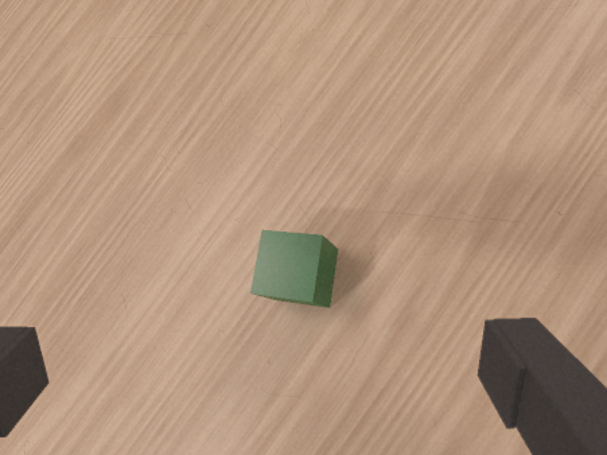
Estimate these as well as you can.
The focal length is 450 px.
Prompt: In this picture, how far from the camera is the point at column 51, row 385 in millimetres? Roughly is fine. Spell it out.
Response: two hundred millimetres

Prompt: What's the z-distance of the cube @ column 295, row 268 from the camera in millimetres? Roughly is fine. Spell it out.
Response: one hundred fifty-four millimetres

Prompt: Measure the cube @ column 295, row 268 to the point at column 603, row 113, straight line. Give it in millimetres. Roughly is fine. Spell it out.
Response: one hundred twenty-two millimetres

